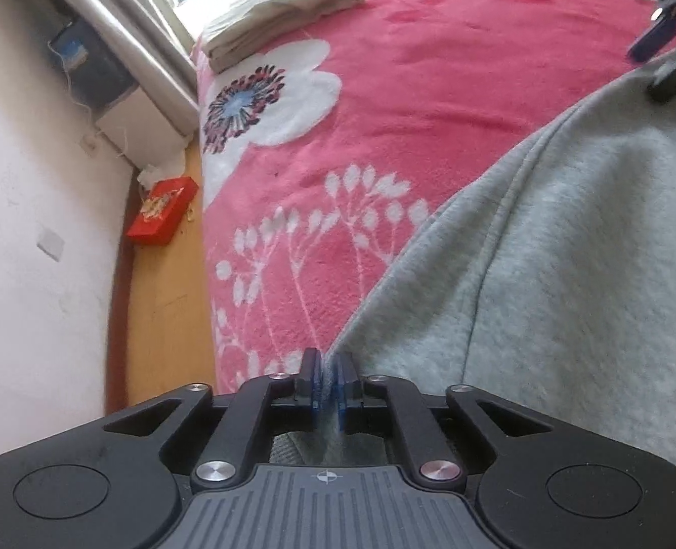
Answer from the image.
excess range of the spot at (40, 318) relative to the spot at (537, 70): 464mm
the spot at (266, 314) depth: 215mm
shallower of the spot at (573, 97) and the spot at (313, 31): the spot at (573, 97)
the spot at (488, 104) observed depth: 225mm
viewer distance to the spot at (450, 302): 151mm
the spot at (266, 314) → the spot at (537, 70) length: 263mm
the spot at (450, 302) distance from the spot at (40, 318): 931mm
